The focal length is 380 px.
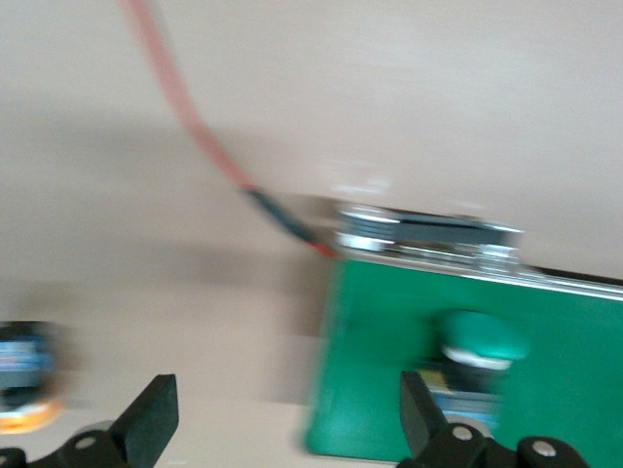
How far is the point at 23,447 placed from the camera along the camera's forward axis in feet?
1.101

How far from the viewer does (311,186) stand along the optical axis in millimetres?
272

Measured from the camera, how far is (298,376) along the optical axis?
1.072 ft

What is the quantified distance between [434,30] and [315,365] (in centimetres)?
26.8

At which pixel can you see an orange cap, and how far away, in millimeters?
(27, 419), 292 millimeters

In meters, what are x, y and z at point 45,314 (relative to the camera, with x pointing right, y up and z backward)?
(-0.211, -0.060, -0.293)

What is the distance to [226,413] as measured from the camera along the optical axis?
1.100 ft

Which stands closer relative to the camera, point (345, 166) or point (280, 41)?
point (280, 41)

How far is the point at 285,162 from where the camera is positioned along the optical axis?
0.265 m

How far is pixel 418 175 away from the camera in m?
0.274

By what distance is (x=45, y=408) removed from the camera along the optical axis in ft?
0.980

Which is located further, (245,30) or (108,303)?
(108,303)

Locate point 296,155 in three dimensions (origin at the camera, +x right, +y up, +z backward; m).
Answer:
(-0.013, 0.058, -0.264)

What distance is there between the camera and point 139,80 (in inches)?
9.51

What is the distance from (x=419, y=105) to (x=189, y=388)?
292mm

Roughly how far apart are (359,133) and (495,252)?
4.87 inches

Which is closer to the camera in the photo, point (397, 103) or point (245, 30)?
point (245, 30)

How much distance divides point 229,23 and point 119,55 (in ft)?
0.237

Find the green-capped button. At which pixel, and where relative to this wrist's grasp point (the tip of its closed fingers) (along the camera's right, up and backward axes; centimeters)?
[477, 347], offset (11.0, -0.5, -6.6)
